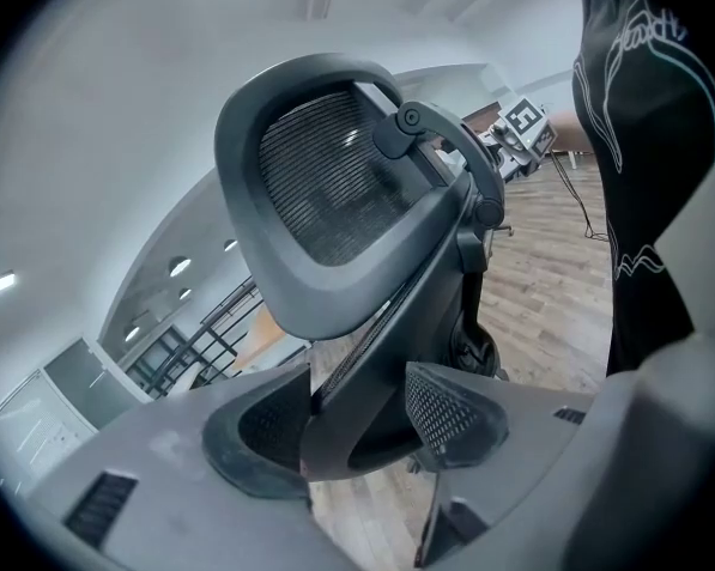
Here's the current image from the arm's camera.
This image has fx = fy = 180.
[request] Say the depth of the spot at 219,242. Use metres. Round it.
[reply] 5.05
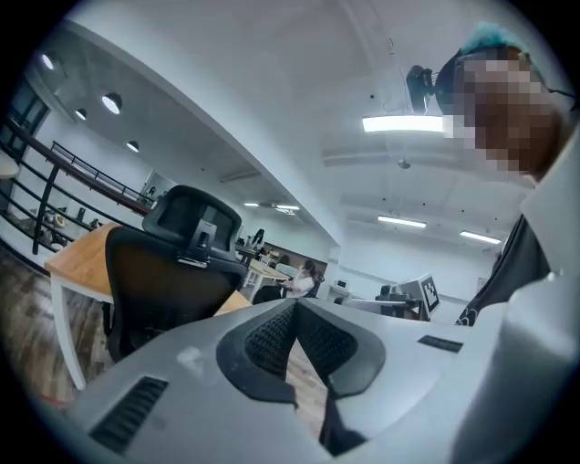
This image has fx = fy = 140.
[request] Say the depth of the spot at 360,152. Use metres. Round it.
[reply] 2.27
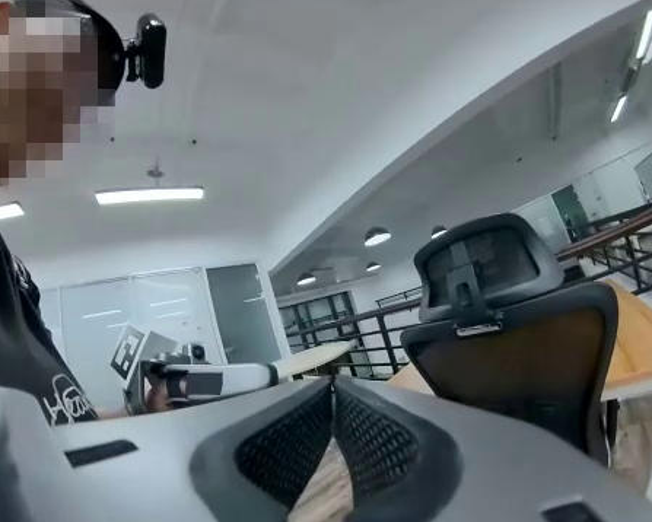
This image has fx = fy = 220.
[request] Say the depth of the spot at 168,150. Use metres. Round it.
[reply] 2.39
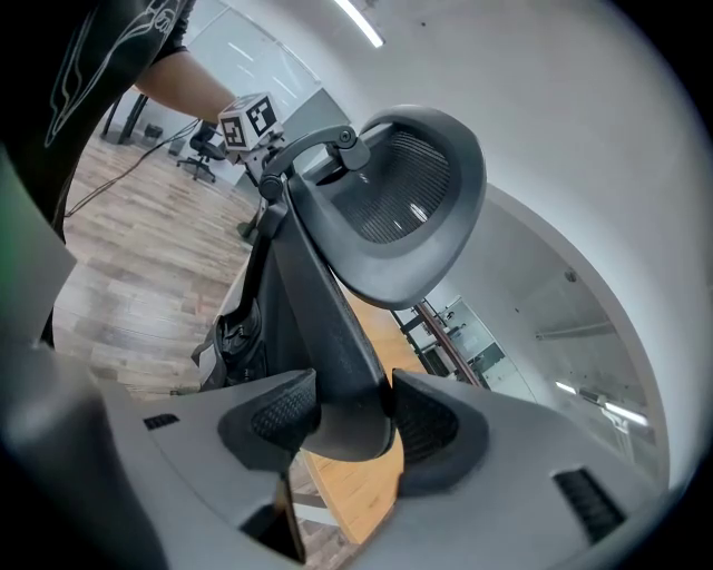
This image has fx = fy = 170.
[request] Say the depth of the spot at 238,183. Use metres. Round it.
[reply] 2.40
